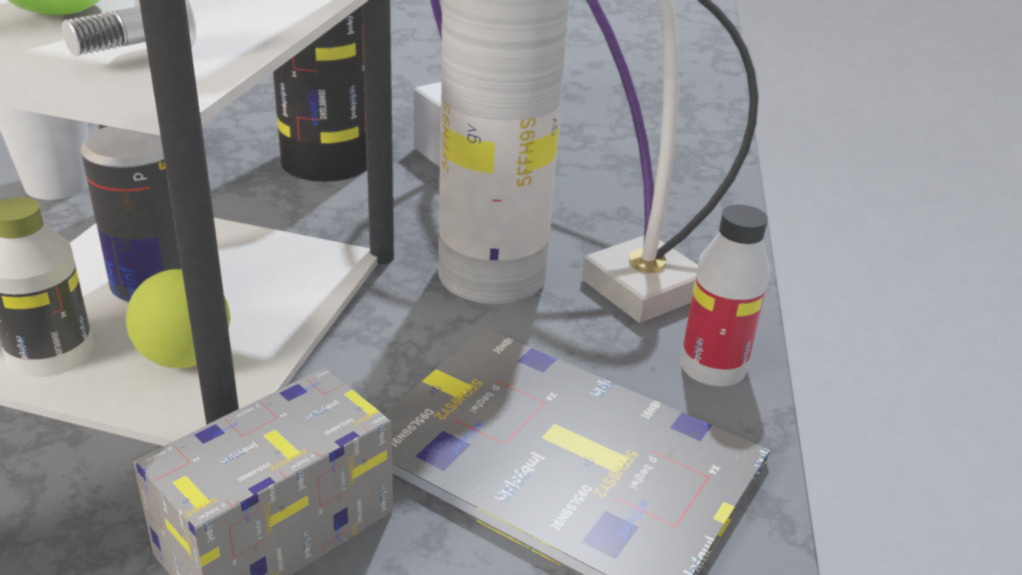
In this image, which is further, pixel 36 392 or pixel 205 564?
pixel 36 392

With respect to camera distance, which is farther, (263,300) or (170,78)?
(263,300)

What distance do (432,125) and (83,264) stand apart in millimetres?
340

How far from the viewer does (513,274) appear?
0.757 m

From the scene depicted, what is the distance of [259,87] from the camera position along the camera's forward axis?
43.09 inches

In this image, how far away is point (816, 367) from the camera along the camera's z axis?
222.4cm

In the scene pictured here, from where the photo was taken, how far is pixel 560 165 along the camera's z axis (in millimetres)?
974

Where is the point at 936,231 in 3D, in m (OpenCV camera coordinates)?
(1.201, -0.157, 2.778)

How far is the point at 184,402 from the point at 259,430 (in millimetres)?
138

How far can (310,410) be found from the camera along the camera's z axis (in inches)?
21.47

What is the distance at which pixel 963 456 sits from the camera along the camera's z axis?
2004mm

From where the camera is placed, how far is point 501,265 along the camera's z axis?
2.459ft

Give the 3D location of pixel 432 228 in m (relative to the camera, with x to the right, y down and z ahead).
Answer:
(-0.069, -0.051, 0.859)

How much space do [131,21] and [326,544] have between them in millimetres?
306

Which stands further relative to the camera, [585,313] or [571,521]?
[585,313]

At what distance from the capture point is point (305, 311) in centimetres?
73.5

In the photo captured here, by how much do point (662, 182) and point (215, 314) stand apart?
0.361m
